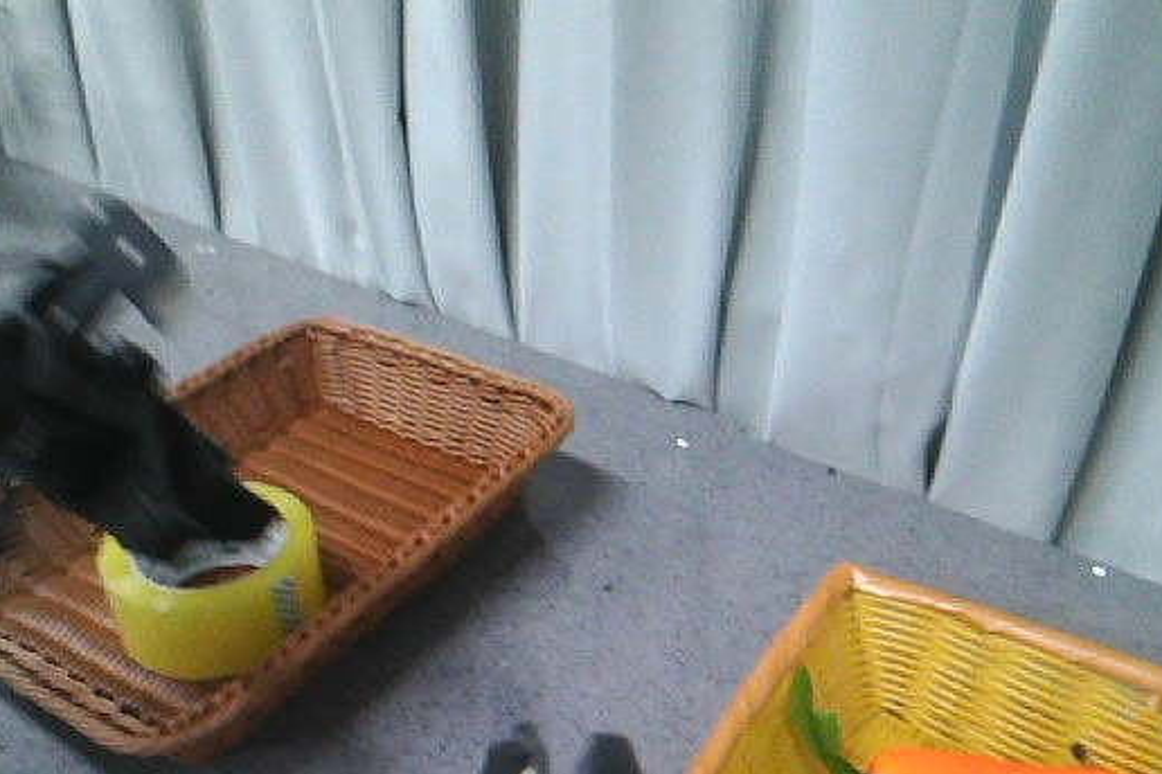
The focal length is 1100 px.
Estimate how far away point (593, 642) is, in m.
0.607
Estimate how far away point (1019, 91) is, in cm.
55.7
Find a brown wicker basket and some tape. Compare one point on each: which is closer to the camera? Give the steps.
Brown wicker basket: pixel (406, 439), depth ≈ 74.0 cm
Tape: pixel (190, 631), depth ≈ 54.7 cm
Compare the depths: 54.7 < 74.0
Closer to the camera: tape
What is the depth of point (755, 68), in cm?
65.5
